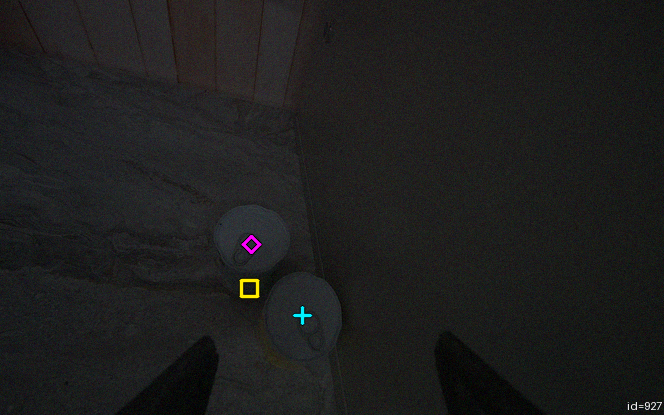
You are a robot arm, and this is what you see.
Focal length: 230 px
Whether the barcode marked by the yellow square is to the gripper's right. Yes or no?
no
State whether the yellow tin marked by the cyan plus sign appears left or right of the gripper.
left
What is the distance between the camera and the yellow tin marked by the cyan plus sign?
217 mm
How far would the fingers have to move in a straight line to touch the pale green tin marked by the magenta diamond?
162 mm
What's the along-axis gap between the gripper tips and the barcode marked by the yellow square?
133 mm
